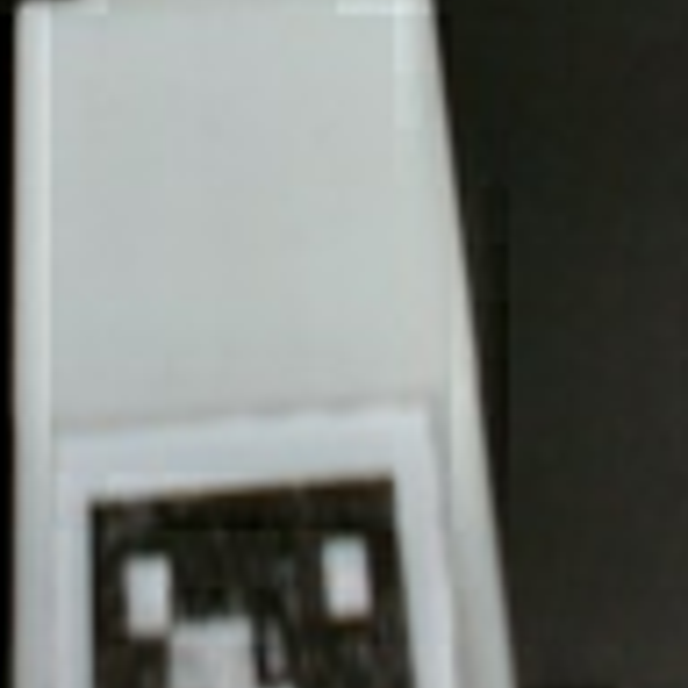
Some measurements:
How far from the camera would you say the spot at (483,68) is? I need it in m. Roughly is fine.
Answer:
About 0.12 metres.
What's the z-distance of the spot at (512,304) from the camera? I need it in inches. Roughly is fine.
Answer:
About 5 inches.
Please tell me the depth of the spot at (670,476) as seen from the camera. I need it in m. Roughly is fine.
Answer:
About 0.11 metres.
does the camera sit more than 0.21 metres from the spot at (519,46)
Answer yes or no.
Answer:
No.
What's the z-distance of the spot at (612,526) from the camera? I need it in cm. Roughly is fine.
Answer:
About 11 centimetres.
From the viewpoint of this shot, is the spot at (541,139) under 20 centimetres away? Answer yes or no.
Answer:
Yes.
